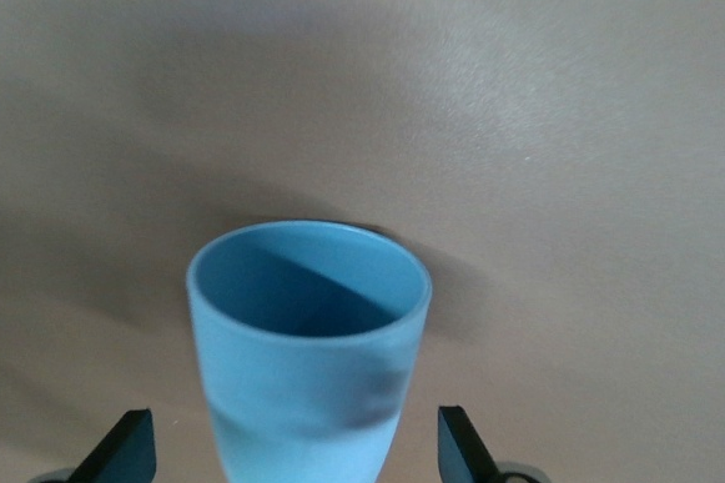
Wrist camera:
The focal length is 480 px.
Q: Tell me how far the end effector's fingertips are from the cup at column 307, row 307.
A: That's about 4.6 centimetres.
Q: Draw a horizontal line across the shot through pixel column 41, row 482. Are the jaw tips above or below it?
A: In the shot, the jaw tips are above pixel column 41, row 482.
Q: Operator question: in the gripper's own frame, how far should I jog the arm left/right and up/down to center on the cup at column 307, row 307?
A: Move the gripper 0.3 centimetres to the right and 2.9 centimetres up.
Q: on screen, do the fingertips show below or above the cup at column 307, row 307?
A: The fingertips appear below the cup at column 307, row 307 in the shot.
